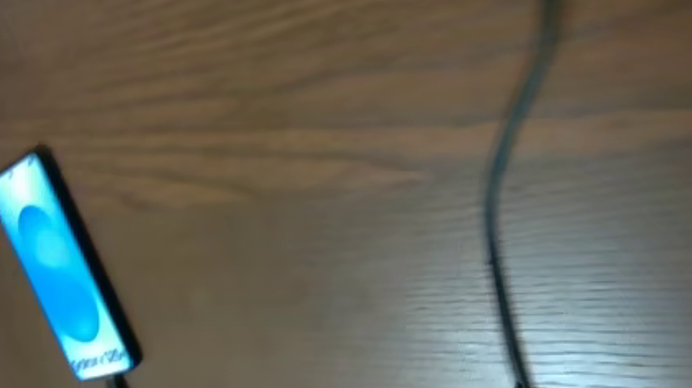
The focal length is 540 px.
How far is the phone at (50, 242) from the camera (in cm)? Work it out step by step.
Real span ≈ 15.5 cm
Opposite edges: (15, 164), (110, 373)
Span in pixels = √((110 − 15)² + (373 − 164)²) = 230 px
Distance from the camera = focal length × real span ÷ span in pixels = 540 × 15.5 ÷ 230 = 36.4 cm
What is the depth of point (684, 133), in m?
0.200
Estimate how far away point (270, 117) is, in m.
0.271
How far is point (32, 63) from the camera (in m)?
0.331
